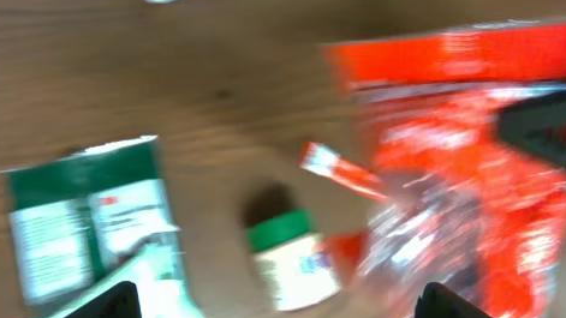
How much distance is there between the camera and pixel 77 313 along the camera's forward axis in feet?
0.241

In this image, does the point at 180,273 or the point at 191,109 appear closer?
the point at 180,273

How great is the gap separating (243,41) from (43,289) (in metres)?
0.326

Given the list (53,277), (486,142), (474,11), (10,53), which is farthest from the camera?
(474,11)

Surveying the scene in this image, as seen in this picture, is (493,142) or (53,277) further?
(53,277)

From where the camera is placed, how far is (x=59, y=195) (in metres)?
0.359

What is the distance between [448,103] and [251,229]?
25.0cm

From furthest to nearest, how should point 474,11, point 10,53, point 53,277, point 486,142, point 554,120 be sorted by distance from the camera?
point 474,11 → point 10,53 → point 53,277 → point 486,142 → point 554,120

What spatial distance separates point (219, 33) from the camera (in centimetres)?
45.3

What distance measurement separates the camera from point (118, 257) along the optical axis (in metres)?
0.357

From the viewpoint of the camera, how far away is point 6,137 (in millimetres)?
368

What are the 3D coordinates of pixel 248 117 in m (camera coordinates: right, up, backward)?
(-0.039, 0.047, -0.438)

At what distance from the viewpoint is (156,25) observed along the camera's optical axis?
1.428 feet

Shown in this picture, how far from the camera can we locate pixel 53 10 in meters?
0.410

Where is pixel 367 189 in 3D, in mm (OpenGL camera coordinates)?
(95, -34, -446)

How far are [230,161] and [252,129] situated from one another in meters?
0.046

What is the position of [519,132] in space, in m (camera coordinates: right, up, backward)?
(0.085, 0.009, -0.140)

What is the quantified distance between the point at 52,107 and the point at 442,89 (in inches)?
14.76

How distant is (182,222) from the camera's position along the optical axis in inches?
15.44

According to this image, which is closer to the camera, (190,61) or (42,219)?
(42,219)

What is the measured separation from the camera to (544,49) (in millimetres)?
140

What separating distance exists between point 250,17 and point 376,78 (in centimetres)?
34.0

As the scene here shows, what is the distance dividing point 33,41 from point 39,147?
11.4cm
